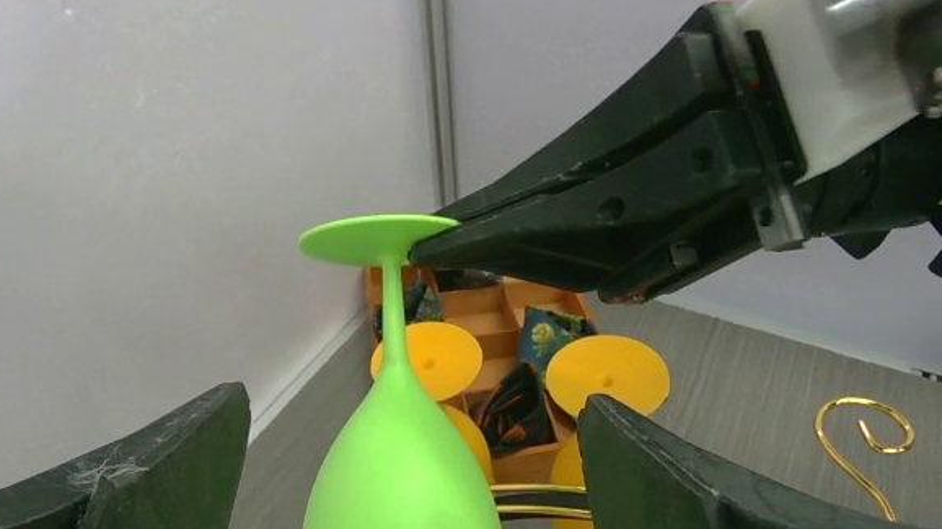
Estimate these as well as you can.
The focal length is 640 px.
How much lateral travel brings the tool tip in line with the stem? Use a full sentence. The left-right offset of the stem with respect to the end effector is 0.9 cm left.
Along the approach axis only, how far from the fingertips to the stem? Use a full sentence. In the pointing direction, the distance still to close between the jaws and the stem is 8.7 cm.
